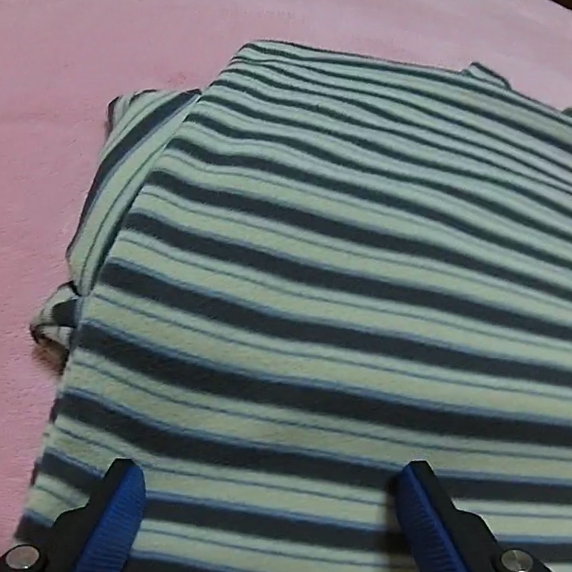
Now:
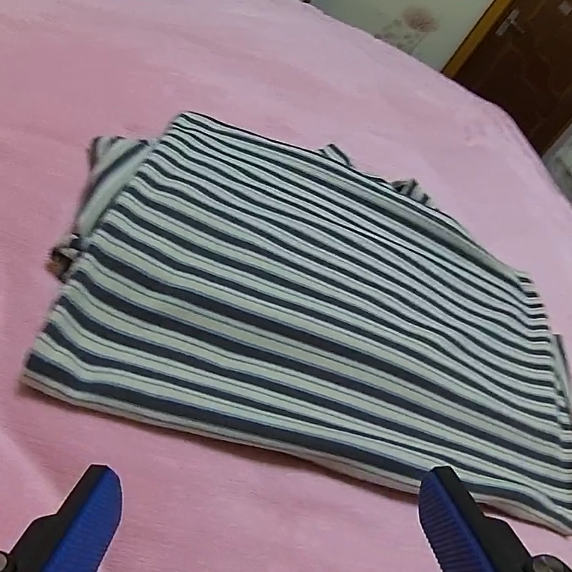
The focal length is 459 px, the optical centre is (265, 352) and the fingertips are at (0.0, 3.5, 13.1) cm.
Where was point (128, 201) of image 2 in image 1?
[184, 167]
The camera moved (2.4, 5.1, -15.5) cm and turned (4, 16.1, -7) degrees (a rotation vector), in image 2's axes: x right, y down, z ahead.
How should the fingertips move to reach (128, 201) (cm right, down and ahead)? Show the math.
Same point in image 1: (184, 167)
Lens distortion: too large to triangulate
Depth: about 30.5 cm
Right of the camera: about -9.8 cm
Down from the camera: about -10.8 cm
From the fingertips = (right, down, depth) - fingertips = (-9.8, -10.8, 30.5) - (0.0, 3.5, 13.1) = (-9.8, -14.3, 17.4) cm
Between the fingers? no
